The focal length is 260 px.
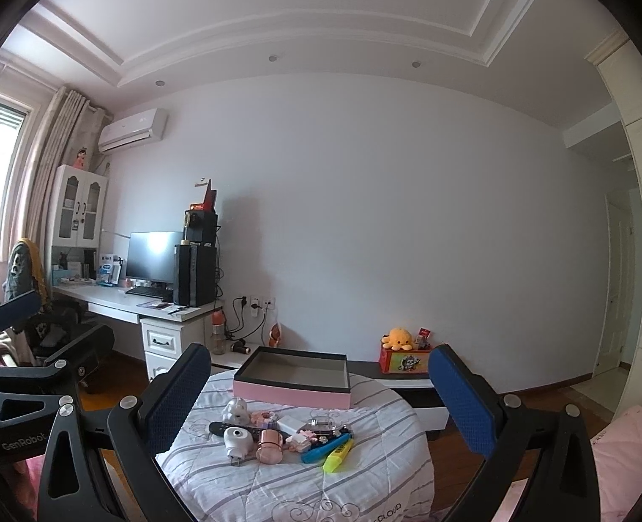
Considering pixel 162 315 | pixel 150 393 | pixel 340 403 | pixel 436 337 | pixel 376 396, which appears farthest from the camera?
pixel 436 337

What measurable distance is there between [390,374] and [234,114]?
2.162 meters

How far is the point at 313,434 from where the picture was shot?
1.295ft

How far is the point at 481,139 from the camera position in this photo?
64.11 inches

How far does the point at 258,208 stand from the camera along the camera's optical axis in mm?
1698

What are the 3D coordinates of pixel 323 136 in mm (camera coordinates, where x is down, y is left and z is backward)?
(-878, -17, -1699)

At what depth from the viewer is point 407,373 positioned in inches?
55.06

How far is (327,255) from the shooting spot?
1.659 meters

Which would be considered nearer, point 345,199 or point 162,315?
point 162,315

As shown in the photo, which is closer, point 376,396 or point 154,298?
point 376,396

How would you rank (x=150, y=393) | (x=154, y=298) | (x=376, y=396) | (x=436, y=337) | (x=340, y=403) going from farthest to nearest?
(x=436, y=337) > (x=154, y=298) > (x=376, y=396) > (x=340, y=403) > (x=150, y=393)

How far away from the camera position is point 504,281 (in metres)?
1.584

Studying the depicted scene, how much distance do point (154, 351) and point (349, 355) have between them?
1211mm

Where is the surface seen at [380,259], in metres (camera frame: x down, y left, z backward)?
(-0.011, -0.378, -1.641)

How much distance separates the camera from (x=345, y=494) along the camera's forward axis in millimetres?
261

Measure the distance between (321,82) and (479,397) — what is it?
2.200 meters

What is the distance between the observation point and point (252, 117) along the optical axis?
1.737 m

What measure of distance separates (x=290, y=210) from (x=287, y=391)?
1.315m

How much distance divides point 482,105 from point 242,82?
6.729ft

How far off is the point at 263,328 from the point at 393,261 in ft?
3.139

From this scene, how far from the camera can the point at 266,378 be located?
65.0 cm

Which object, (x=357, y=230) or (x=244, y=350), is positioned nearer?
(x=244, y=350)

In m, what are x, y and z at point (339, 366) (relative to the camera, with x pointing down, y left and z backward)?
(0.320, -0.056, -0.751)
